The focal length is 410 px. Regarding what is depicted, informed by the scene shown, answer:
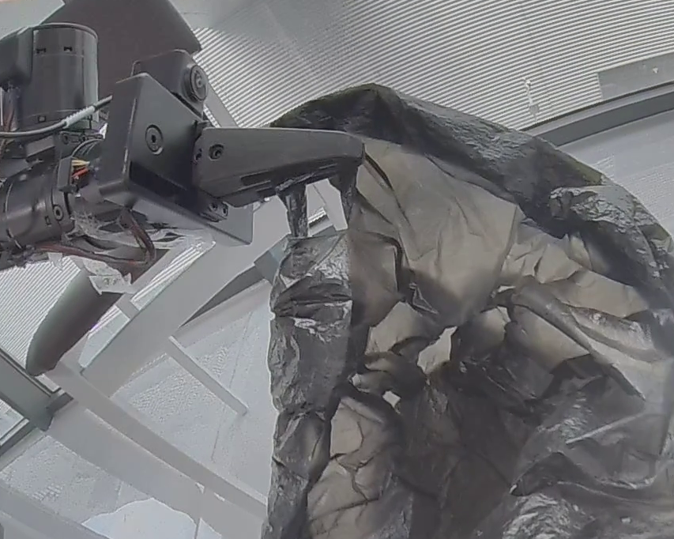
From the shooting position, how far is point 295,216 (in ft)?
0.647

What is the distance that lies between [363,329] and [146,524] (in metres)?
0.931

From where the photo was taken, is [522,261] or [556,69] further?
[556,69]

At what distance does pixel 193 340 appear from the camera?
133.7 cm

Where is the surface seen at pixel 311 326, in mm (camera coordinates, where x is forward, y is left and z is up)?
(165, 10, -22)

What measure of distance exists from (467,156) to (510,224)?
0.117 feet

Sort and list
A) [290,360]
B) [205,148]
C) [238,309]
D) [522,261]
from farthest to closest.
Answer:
[238,309]
[205,148]
[290,360]
[522,261]

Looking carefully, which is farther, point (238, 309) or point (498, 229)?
point (238, 309)

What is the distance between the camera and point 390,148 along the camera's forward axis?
183mm

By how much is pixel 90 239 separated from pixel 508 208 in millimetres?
204

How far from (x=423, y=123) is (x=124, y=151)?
12.1 cm

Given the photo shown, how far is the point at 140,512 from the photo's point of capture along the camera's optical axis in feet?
2.730

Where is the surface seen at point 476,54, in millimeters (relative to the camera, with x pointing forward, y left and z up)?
(1048, -342, 600)

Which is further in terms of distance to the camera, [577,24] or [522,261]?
[577,24]

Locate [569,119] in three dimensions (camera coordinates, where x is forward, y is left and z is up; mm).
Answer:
(1033, -619, 456)

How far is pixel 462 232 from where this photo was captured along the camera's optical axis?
15.0 centimetres

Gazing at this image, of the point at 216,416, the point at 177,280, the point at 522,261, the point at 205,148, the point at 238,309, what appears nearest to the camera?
the point at 522,261

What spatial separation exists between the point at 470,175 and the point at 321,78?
1090 mm

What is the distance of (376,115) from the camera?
0.627 ft

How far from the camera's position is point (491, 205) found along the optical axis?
0.484 ft

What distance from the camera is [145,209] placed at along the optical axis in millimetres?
182

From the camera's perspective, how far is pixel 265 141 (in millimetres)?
188

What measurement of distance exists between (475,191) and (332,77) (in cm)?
109.4
